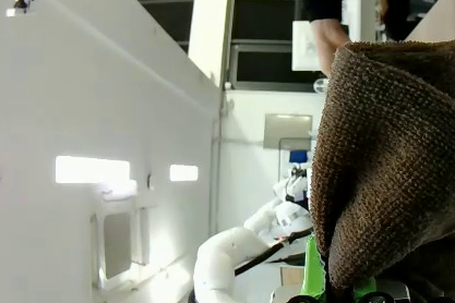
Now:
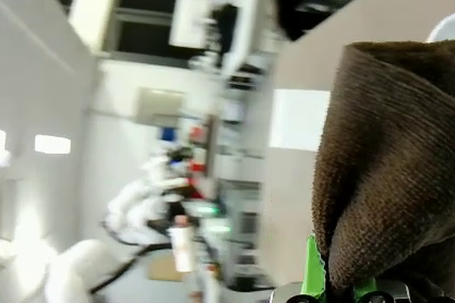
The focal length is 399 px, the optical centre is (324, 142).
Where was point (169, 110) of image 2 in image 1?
[297, 133]
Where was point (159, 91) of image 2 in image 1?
[286, 115]
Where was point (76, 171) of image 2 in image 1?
[209, 197]
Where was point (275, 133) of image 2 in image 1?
hidden
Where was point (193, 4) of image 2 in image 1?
[307, 29]
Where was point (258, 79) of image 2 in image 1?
hidden
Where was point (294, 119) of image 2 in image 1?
hidden
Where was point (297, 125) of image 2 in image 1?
hidden
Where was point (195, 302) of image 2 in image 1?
out of view
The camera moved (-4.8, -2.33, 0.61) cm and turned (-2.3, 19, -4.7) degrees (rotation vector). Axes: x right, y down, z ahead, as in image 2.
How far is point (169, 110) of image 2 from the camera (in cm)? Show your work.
Same point in image 1: (297, 133)
Lens distortion: too large to triangulate
Depth by eye ~ 516.6 cm
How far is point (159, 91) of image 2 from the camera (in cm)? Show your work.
Same point in image 1: (286, 115)
Lens distortion: too large to triangulate
Depth by eye ~ 509.9 cm
